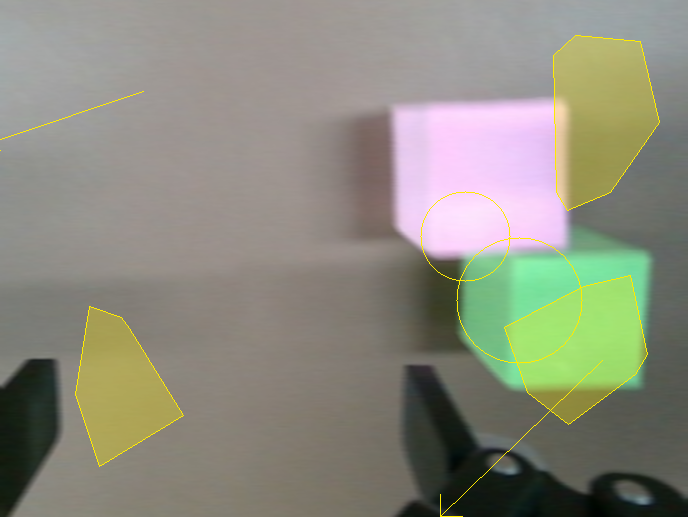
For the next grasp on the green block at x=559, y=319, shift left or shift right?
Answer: right
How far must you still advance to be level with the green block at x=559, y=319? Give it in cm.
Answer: around 9 cm
